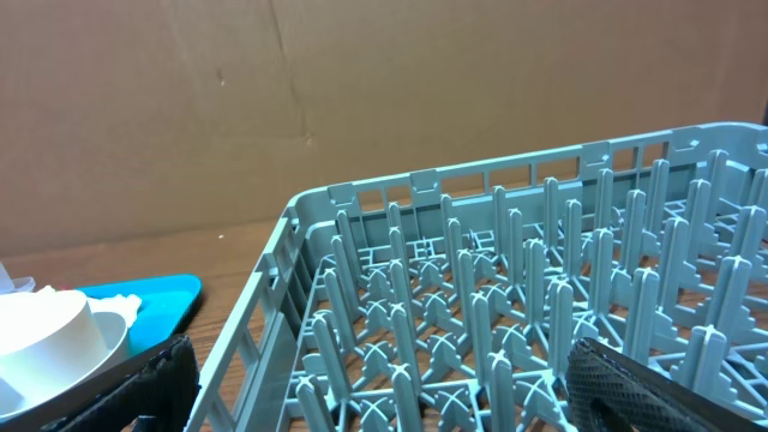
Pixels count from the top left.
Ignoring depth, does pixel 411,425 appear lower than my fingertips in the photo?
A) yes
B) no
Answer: A) yes
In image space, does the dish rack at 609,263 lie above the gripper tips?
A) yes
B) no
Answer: A) yes
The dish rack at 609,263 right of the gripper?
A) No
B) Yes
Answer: B) Yes
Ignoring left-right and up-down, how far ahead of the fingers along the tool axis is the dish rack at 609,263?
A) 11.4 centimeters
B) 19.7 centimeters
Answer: B) 19.7 centimeters
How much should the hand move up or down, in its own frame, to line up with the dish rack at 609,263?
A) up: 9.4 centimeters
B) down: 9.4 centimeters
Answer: B) down: 9.4 centimeters
